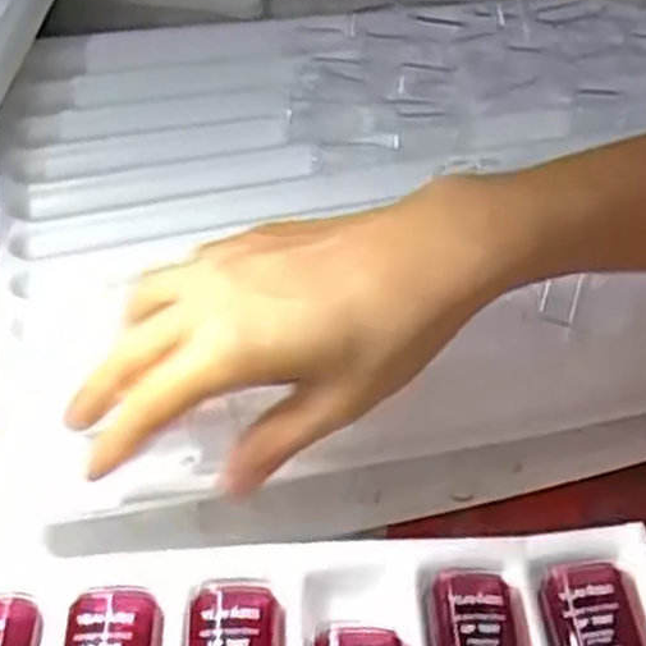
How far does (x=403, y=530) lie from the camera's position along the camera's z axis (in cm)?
44.1

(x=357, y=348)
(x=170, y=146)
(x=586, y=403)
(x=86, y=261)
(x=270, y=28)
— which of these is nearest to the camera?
(x=357, y=348)

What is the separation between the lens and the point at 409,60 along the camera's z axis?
0.551 metres

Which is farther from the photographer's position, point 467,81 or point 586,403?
point 467,81

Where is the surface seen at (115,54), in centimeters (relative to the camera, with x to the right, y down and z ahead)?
(-11.6, -15.2, 57.3)

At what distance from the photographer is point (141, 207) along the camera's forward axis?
1.621 feet

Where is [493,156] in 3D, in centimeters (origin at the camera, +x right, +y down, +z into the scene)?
(8.7, -8.5, 50.8)

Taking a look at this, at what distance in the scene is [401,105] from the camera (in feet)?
1.721

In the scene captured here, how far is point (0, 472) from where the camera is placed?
0.423 m

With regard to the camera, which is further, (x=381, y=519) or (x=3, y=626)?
(x=381, y=519)

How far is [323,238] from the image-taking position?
1.096 feet

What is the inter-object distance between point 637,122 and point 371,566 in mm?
302

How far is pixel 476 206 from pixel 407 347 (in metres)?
0.051

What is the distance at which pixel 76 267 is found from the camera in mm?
465

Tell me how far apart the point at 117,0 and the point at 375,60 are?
20.2cm

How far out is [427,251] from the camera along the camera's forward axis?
31.7cm

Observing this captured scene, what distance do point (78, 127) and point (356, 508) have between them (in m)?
0.250

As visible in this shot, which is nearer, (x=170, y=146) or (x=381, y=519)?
(x=381, y=519)

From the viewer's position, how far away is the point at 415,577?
14.51 inches

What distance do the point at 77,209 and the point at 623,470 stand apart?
286mm

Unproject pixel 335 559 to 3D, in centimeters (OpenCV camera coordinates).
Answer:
(0.5, 8.5, 36.9)

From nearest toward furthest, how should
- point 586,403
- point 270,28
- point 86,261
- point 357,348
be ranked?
point 357,348
point 586,403
point 86,261
point 270,28

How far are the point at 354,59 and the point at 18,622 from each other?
34.0 centimetres
